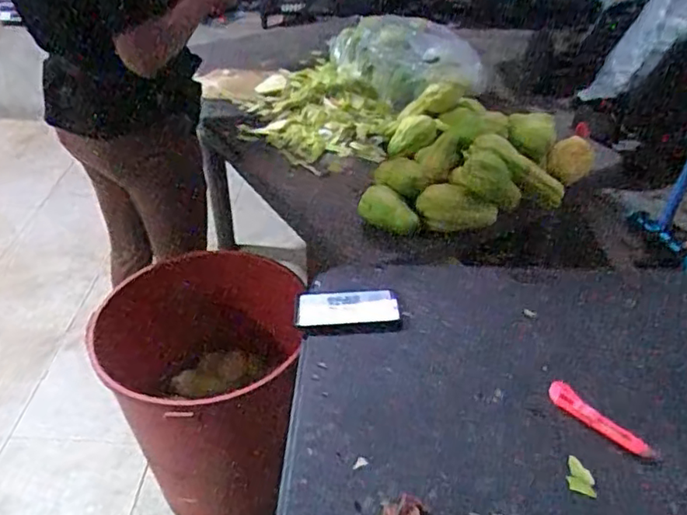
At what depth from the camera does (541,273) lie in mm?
1021

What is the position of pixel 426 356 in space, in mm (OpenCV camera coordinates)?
(122, 146, 875)

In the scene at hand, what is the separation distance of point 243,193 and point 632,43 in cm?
151.6

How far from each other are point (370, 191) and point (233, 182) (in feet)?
4.34

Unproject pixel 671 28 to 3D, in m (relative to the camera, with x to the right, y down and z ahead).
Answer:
(1.096, -0.765, 2.000)

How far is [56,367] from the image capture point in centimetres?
179.2

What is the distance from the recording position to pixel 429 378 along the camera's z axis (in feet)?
2.82

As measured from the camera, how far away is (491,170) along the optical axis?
3.829ft

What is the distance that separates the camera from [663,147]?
209.4cm

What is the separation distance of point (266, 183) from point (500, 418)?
0.80 m

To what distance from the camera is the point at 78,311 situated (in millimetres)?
2025

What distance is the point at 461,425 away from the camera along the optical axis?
0.80 meters

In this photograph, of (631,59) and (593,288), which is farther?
(631,59)

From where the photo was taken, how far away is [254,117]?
1575 millimetres

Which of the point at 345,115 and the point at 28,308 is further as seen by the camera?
the point at 28,308

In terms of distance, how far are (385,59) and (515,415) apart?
3.378 feet

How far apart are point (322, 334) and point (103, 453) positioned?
3.139ft

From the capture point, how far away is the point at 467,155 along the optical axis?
122.8 cm

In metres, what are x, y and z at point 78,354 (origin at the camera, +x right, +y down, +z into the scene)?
(-0.785, 0.288, 1.790)

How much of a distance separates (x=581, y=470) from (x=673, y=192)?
1642 mm

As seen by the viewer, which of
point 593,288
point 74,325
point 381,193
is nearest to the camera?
point 593,288

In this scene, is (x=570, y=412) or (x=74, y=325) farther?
(x=74, y=325)

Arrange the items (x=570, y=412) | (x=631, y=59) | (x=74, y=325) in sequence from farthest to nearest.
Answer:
(x=631, y=59)
(x=74, y=325)
(x=570, y=412)
